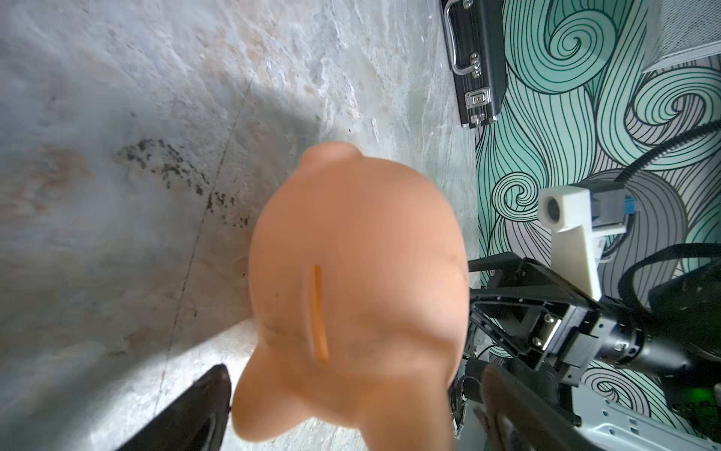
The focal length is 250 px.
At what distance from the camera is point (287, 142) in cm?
16.2

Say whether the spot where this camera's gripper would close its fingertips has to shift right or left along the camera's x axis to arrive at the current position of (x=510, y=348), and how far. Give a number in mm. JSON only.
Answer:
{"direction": "right", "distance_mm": 132}

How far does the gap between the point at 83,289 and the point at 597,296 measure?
319 mm

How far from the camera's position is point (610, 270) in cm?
56.5

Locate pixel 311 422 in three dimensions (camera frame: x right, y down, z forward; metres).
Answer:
(-0.030, 0.125, 0.175)

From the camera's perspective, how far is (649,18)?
47.1 cm

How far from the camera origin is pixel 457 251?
10.4 cm

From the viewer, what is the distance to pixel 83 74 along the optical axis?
90 millimetres

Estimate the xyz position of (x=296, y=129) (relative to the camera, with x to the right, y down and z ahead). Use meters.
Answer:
(-0.039, -0.063, 0.168)

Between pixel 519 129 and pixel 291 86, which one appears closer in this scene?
pixel 291 86

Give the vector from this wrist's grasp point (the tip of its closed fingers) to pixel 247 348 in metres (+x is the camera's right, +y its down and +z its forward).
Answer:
(-0.059, 0.010, 0.043)

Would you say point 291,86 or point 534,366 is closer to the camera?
point 291,86

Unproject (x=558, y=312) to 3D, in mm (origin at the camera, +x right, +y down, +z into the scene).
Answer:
(155, 59, 192)

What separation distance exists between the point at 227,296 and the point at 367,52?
23.0 centimetres

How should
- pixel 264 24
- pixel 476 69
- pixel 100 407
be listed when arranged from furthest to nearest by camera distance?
pixel 476 69, pixel 264 24, pixel 100 407

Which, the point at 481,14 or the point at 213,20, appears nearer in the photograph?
the point at 213,20

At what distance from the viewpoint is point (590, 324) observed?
0.191 m

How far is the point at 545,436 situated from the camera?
0.065 metres

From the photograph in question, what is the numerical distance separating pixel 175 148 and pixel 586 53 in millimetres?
765

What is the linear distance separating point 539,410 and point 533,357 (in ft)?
0.570

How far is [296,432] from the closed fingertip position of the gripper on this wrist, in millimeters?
107

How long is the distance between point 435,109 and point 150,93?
0.366m

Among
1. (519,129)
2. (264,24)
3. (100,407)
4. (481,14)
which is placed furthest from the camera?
(519,129)

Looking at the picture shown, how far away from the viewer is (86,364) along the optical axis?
3.52 inches

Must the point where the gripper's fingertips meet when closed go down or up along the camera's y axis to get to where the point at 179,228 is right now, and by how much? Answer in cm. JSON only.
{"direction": "up", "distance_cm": 5.1}

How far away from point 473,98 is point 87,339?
0.547 meters

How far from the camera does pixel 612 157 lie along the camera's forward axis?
0.533m
